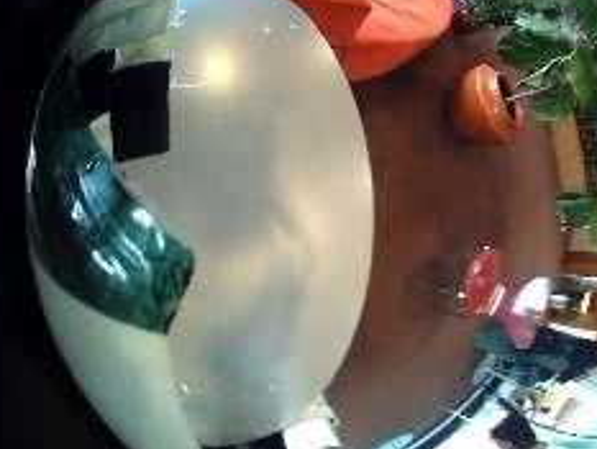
I wonder if point [526, 121] is further away from the camera than point [411, 101].
Answer:
Yes
Depth difference? point [475, 234] vs. point [231, 242]. I need it in centimetres. Tell me briefly.
Answer:
96.2 cm.
Estimate how far from the lens point [390, 301] is. I need it in centimetres. Tell me briefly.
Answer:
Roughly 111.9 cm from the viewpoint.
Point [377, 73]: more than 60 cm from the lens or not?
Answer:
Yes
Estimate depth: point [472, 147]. I need it in centimetres. Tell me briefly.
Answer:
110.7 cm, roughly.
Length of the straight line joining point [475, 234] and point [526, 121]? I need it in centimetres. Tell me briefly.
Answer:
About 245.5 cm apart.
